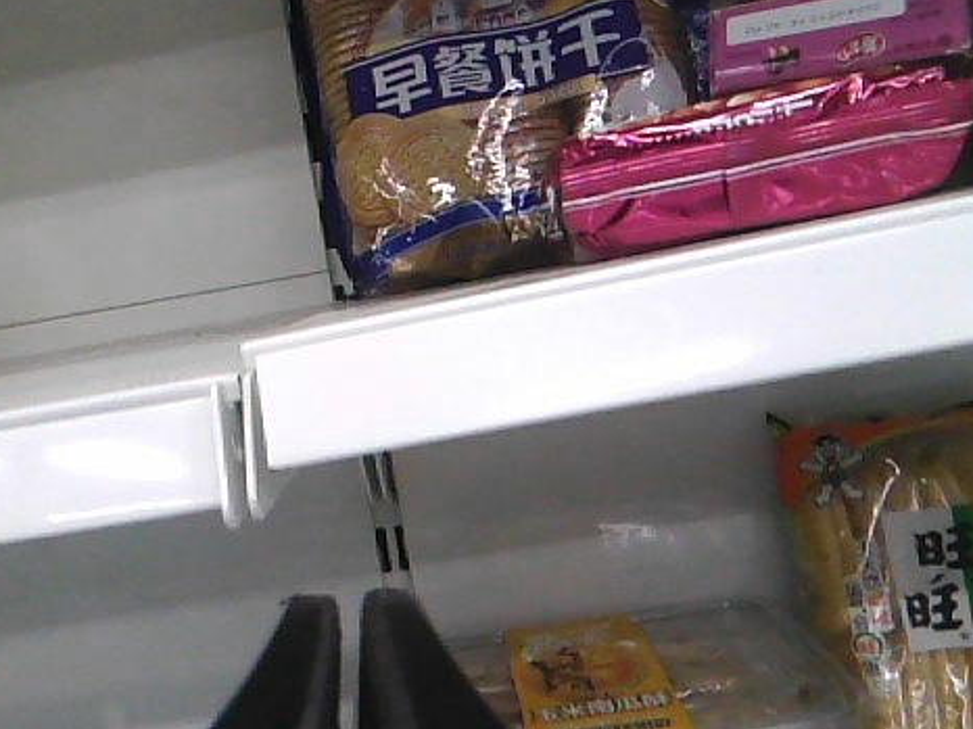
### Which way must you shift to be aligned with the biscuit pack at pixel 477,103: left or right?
right

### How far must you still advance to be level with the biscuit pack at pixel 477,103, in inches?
15.8

